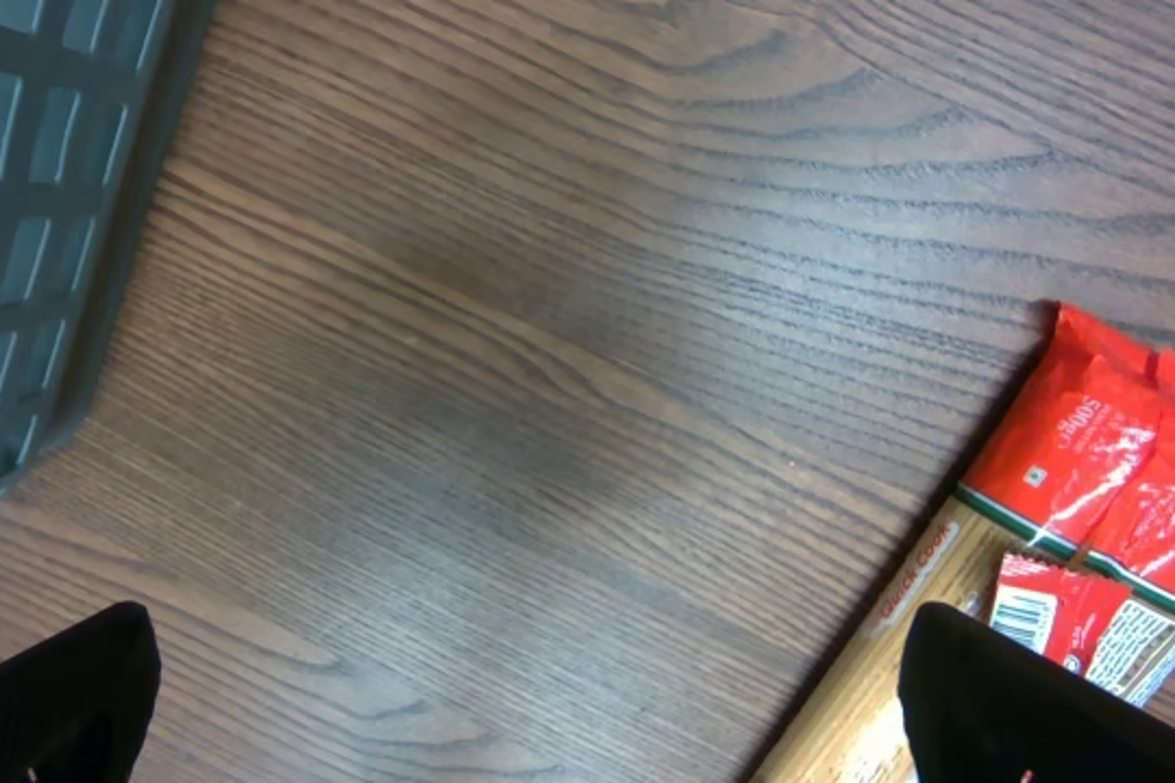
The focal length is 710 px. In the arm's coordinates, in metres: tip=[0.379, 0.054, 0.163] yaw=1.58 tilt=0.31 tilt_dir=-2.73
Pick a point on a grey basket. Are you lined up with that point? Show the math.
Grey basket: at (1, 101)
Where the gripper would land: (574, 404)
Error right in the picture: about -0.132 m
Error up in the picture: about 0.088 m
Picture right, in the arm's axes = (cos(yaw), sin(yaw)) = (cos(1.58), sin(1.58)) = (-0.009, 1.000)
Picture up, in the arm's axes = (-sin(yaw), cos(yaw)) = (-1.000, -0.009)
Move = error right * picture right + error up * picture up = -0.132 * (-0.009, 1.000) + 0.088 * (-1.000, -0.009) = (-0.087, -0.133) m
New position = tip + move = (0.379, 0.054) + (-0.087, -0.133) = (0.292, -0.079) m
Distance to move = sqrt((-0.087)^2 + (-0.133)^2) = 0.159 m
Lined up (within 0.02 m)? 0.159 >= 0.02, so no
